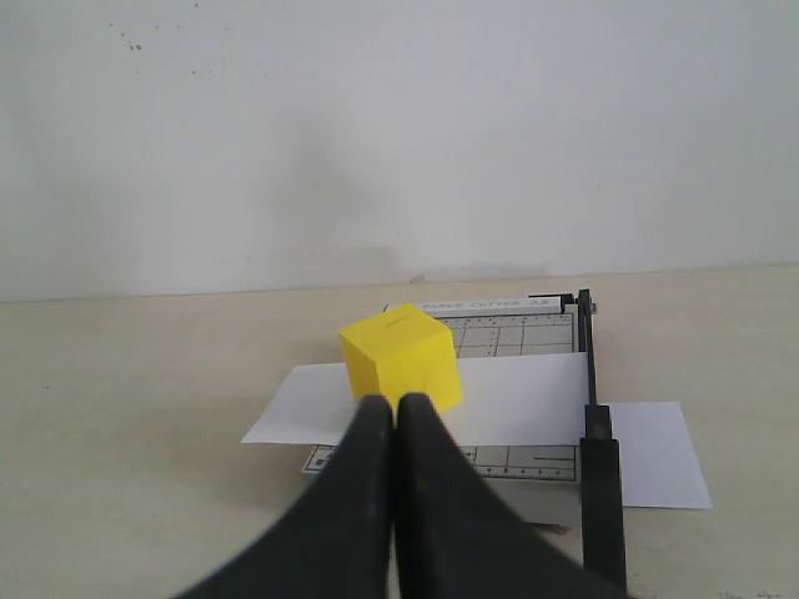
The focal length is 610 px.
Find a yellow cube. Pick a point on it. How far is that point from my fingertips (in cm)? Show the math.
Where the fingertips would meet: at (394, 436), depth ≈ 12.0 cm
Yellow cube: at (400, 357), depth ≈ 40.8 cm
Ahead = object depth - fingertip depth = 40.8 - 12.0 = 28.8 cm
Right of the fingertips ≈ 0.2 cm
Down from the fingertips ≈ 2.4 cm
Straight-line distance = √(ahead² + right² + down²) = √(28.8² + 0.2² + 2.4²) = 28.9 cm
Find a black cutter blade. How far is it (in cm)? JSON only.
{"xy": [596, 474], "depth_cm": 32.1}
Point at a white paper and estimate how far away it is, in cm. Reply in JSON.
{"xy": [524, 399], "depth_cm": 44.1}
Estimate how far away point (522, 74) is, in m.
0.616
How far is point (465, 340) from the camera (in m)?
0.540
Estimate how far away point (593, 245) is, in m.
0.680
